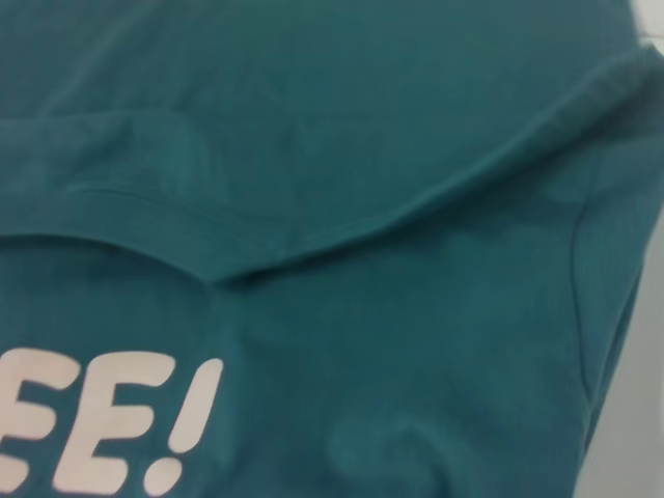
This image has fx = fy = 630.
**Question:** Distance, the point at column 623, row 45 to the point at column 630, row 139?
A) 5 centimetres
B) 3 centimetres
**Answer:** A) 5 centimetres

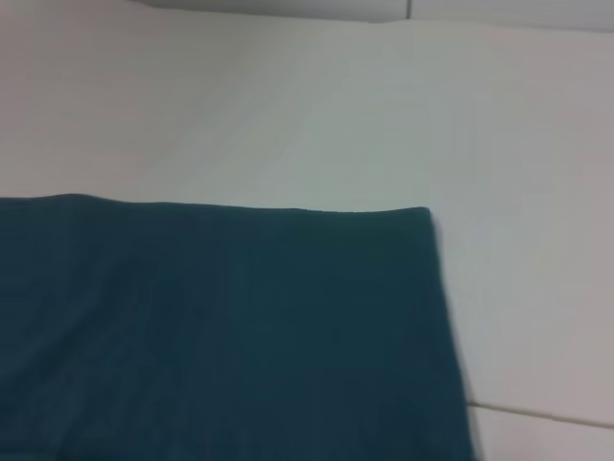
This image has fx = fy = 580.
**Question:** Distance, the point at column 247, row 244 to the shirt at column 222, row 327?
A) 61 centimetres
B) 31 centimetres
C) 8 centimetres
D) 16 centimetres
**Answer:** C) 8 centimetres

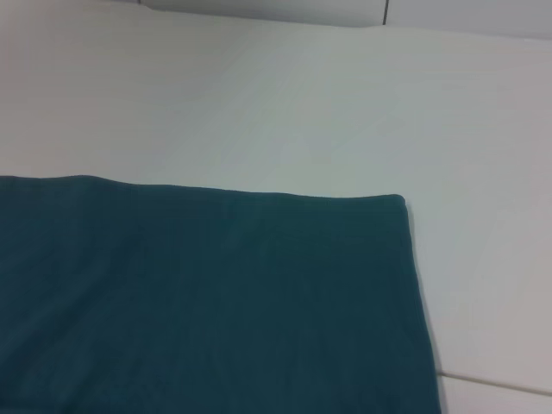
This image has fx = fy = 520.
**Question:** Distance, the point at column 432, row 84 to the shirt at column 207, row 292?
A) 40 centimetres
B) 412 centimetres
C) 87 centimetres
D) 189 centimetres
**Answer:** A) 40 centimetres

